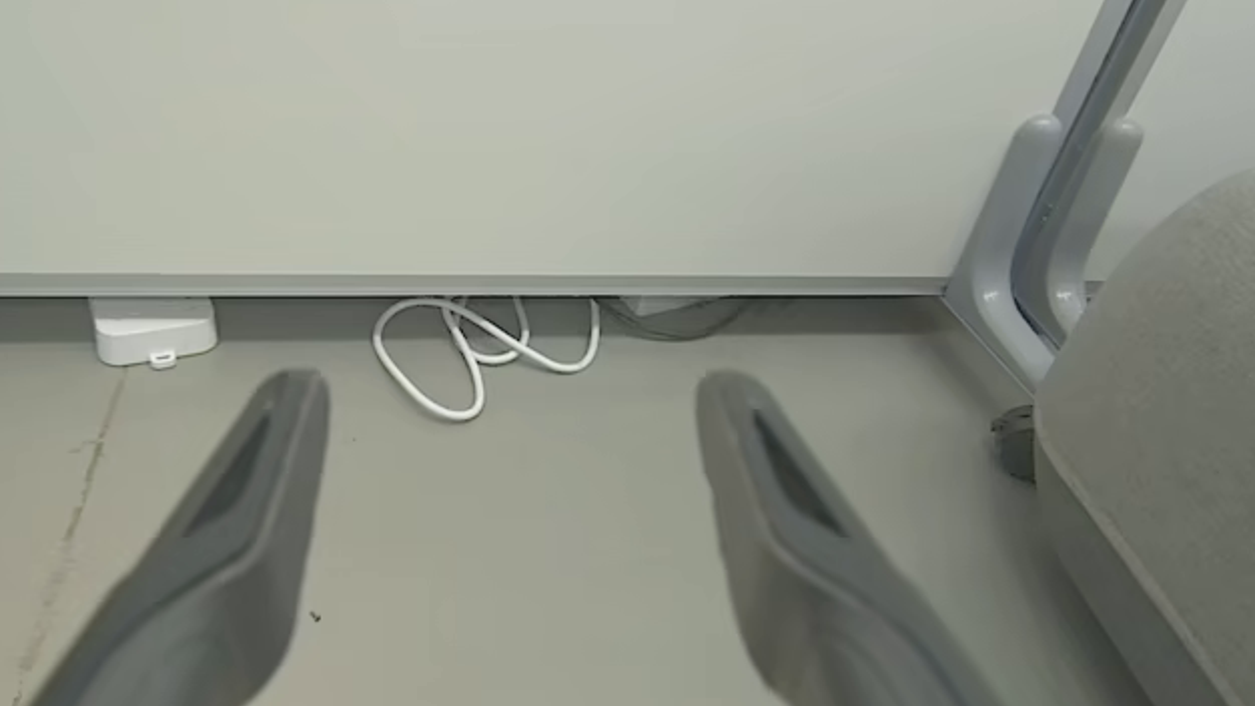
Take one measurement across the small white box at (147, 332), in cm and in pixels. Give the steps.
Physical size ≈ 9.1 cm
Opposite edges: (94, 332), (214, 334)
Apparent size = √((214 - 94)² + (334 - 332)²) = 120 px
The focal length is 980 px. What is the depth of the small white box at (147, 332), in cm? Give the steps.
Distance from the camera = focal length × physical size / apparent size = 980 × 9.1 / 120 = 74.3 cm
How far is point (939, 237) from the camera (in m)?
0.854
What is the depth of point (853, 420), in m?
0.829
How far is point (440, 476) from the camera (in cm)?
72.3
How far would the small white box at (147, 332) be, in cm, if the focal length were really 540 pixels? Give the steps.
Distance from the camera = focal length × physical size / apparent size = 540 × 9.1 / 120 = 41.0 cm
